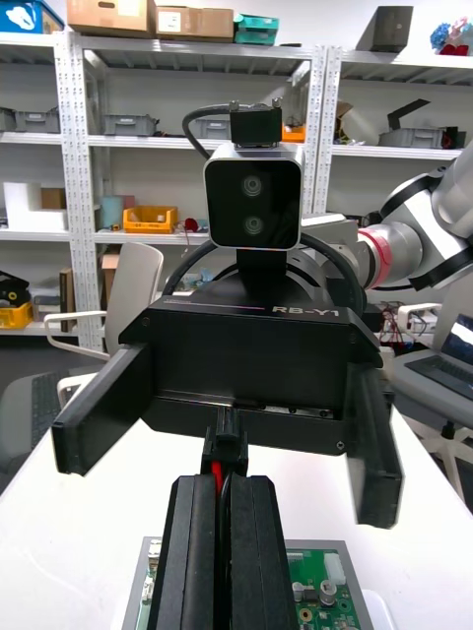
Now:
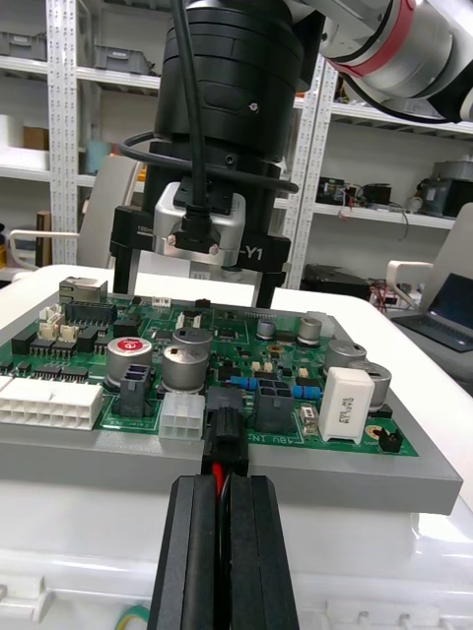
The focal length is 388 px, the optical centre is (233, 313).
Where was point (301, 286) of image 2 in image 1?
hidden
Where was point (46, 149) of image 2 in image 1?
[64, 208]
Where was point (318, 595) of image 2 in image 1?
out of view
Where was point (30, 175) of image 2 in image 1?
[50, 237]
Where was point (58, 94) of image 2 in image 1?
[72, 162]
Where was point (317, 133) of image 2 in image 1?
[320, 174]
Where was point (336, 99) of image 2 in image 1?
[335, 141]
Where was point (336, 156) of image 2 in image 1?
[340, 187]
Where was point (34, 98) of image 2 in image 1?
[49, 161]
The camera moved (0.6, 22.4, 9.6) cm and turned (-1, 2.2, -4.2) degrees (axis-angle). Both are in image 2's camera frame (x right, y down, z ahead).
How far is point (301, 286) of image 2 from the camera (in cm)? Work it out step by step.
In image 1: hidden, so can't triangulate
Estimated depth: about 292.8 cm
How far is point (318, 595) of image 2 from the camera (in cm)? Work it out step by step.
In image 1: out of view, so can't triangulate
Estimated depth: about 14.2 cm
